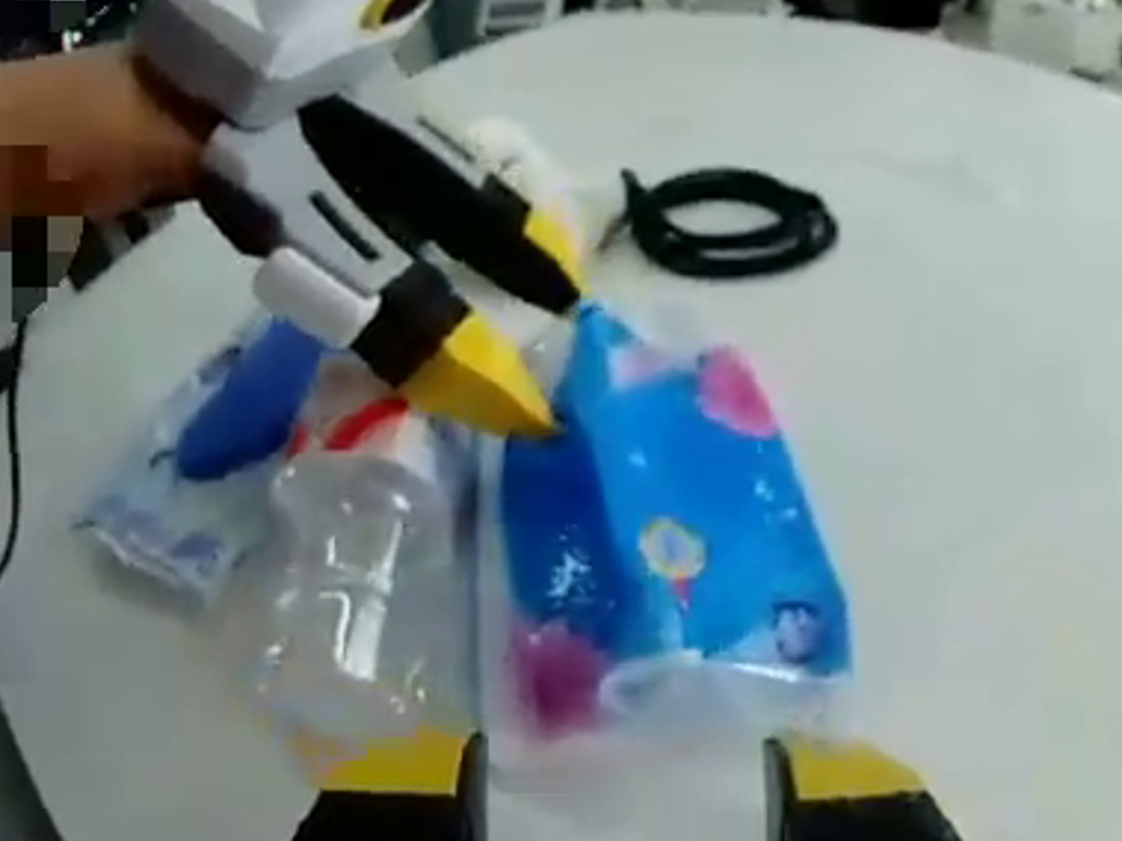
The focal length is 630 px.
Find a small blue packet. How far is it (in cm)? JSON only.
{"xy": [673, 578], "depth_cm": 14.6}
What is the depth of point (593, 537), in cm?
16.2
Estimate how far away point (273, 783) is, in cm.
15.2
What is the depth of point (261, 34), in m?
0.099
